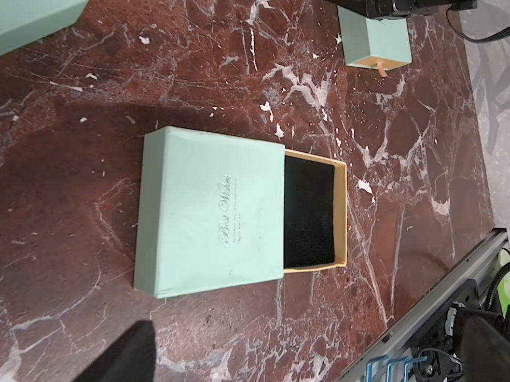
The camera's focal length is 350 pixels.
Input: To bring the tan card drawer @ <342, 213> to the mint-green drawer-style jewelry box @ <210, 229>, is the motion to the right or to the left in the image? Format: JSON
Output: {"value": "left"}
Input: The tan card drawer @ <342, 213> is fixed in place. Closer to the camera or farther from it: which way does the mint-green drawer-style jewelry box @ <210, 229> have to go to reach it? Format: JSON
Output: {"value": "farther"}
